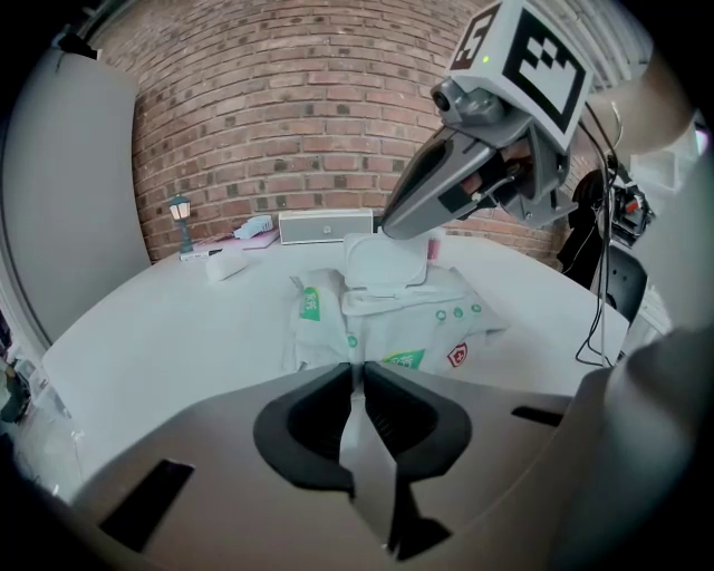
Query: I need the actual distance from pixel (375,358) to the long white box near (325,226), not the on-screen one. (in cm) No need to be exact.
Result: 37
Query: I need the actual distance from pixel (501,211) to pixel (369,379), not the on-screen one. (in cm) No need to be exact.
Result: 91
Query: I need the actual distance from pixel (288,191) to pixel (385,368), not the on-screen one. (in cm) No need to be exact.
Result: 56
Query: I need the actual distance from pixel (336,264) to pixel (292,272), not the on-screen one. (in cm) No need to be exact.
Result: 8
